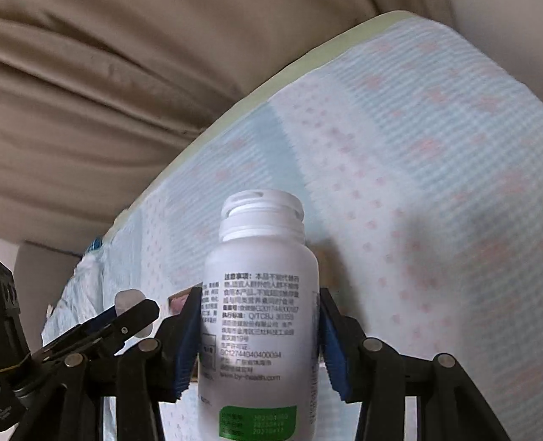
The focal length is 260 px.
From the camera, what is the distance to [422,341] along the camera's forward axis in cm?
29.1

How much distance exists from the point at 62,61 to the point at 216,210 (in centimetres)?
63.4

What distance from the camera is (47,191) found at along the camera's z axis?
747mm

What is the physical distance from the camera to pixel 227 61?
2.064 ft

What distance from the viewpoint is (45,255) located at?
96.3 cm

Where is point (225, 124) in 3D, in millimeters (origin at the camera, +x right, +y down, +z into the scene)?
(-123, -261, 663)

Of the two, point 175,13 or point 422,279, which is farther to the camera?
point 175,13

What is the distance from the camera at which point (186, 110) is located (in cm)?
77.0

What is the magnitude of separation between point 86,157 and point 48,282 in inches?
30.14

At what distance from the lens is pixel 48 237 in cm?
93.8

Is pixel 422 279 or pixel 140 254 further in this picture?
pixel 140 254

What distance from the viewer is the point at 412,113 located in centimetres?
39.2

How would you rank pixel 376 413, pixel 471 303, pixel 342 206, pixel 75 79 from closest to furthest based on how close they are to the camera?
pixel 376 413, pixel 471 303, pixel 342 206, pixel 75 79

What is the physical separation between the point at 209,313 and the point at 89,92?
76.8cm

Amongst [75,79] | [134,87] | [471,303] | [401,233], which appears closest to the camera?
[471,303]

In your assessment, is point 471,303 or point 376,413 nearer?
point 376,413

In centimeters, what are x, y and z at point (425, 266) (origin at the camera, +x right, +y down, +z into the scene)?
(22.2, 6.4, 32.4)

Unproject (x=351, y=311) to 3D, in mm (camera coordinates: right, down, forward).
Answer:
(121, 136, 364)

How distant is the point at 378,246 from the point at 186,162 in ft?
1.856

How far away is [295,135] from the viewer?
20.46 inches

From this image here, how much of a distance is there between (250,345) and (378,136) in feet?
1.430

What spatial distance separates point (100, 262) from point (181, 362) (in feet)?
3.422

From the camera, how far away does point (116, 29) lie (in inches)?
17.88
